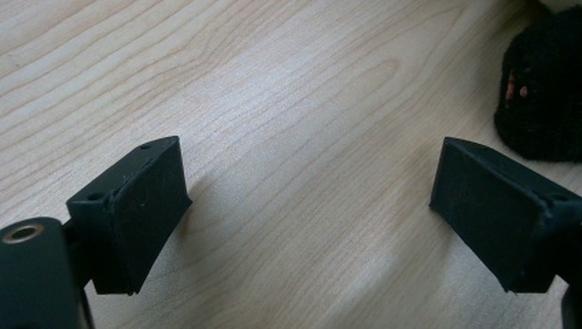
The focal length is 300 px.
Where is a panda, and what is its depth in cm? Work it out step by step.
Position in the image: (545, 88)
Edge pixels: (538, 19), (538, 159)
Span in the image = 159 − 19 = 140 px
Physical span ≈ 4.7 cm
Depth = focal length × physical span ÷ span in the image = 300 × 4.7 ÷ 140 = 10.1 cm
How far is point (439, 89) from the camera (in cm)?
11.7
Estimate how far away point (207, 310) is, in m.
0.09
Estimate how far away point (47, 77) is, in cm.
11.6
